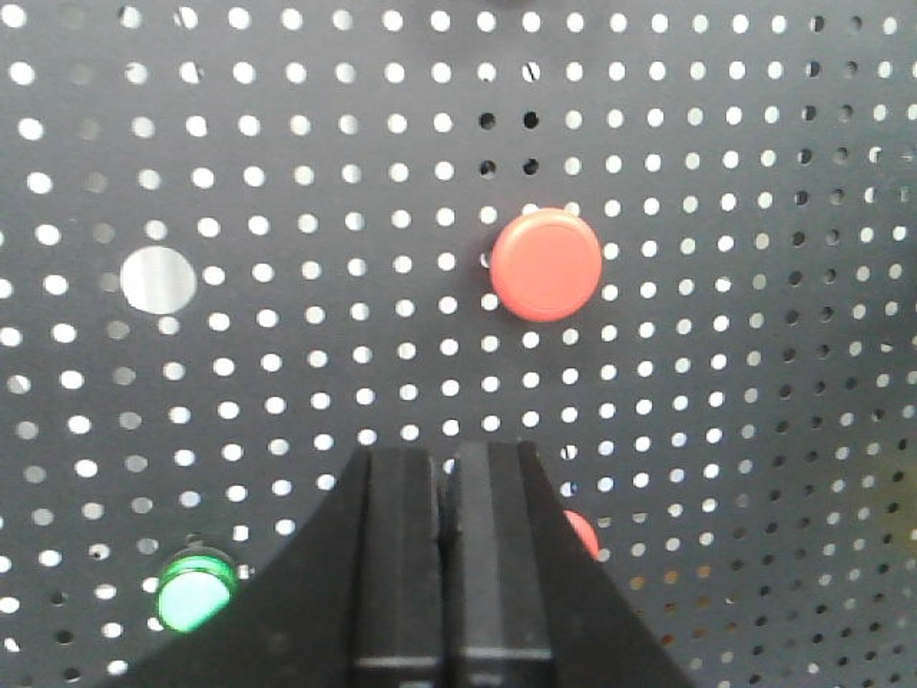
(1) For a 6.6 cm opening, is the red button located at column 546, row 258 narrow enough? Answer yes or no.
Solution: yes
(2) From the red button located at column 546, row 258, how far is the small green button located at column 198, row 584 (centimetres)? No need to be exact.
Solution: 17 cm
